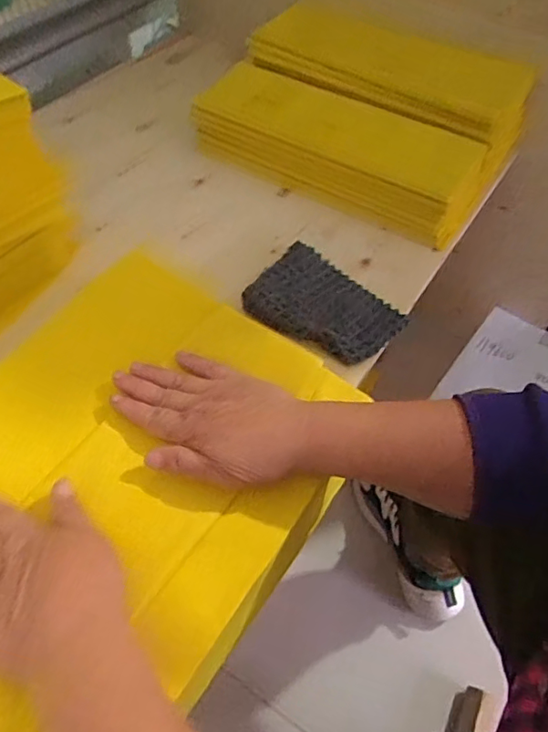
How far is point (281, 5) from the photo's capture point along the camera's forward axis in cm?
94.6

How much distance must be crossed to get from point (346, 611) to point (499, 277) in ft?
1.996

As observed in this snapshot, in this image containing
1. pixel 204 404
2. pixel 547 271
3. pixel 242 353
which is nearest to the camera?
pixel 204 404

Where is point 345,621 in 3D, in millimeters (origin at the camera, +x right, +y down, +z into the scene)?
(105, 372, 817)

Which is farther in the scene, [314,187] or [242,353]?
[314,187]

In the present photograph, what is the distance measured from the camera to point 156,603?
1.197 feet

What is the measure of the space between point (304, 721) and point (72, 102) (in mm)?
956

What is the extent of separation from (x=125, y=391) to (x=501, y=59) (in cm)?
68.0

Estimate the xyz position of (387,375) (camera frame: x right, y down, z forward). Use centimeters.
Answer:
(23.7, 1.9, 115.1)

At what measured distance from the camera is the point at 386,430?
14.63 inches

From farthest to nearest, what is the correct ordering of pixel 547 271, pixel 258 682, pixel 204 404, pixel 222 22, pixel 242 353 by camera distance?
pixel 222 22 → pixel 547 271 → pixel 258 682 → pixel 242 353 → pixel 204 404

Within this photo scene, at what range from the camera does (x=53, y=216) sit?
1.946 ft

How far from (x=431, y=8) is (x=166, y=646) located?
883mm

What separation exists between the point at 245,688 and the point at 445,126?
2.603 ft

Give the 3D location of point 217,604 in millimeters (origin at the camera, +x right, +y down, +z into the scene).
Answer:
(-37, 155, 365)

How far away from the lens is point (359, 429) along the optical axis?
14.93 inches

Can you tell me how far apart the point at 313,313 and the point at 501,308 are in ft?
1.768

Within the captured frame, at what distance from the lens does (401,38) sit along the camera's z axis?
76.1 centimetres

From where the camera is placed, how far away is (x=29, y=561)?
0.346 meters

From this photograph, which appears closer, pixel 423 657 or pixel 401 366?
pixel 423 657

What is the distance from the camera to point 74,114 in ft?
2.707

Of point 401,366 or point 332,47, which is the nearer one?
point 332,47

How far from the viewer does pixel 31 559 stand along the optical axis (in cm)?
34.6
